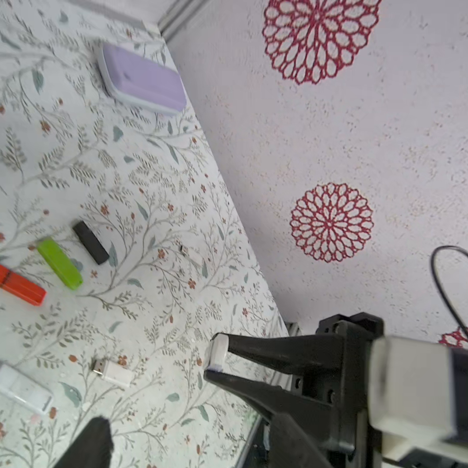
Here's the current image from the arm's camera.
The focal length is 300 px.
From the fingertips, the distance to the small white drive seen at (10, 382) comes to 235 millimeters.
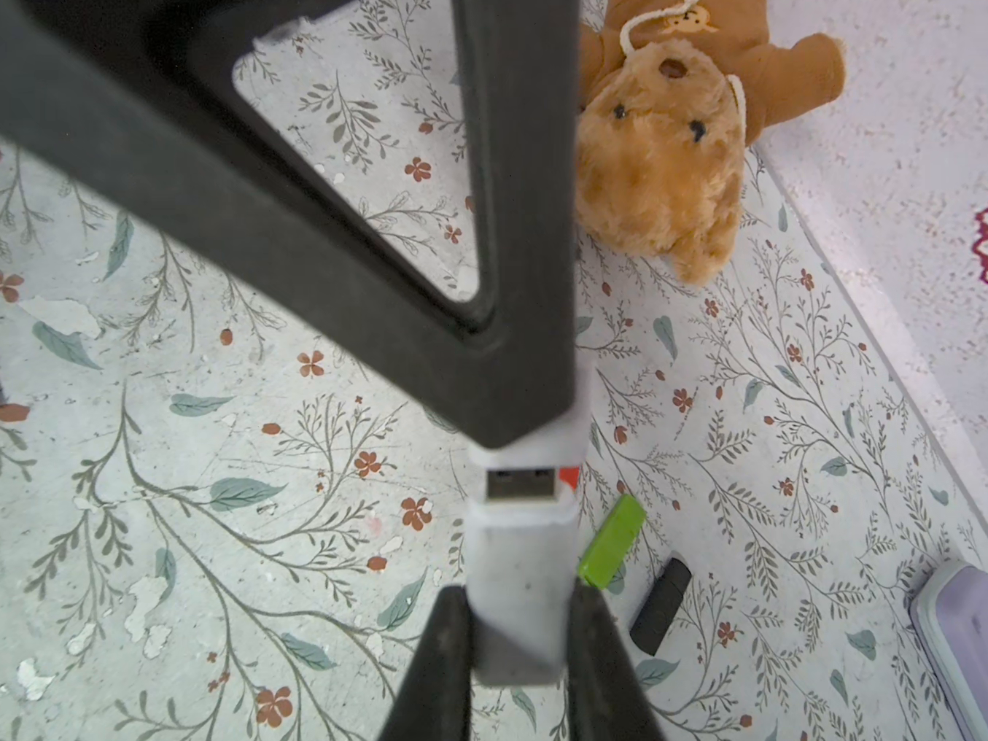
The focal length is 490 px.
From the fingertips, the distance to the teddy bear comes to 289 millimeters.
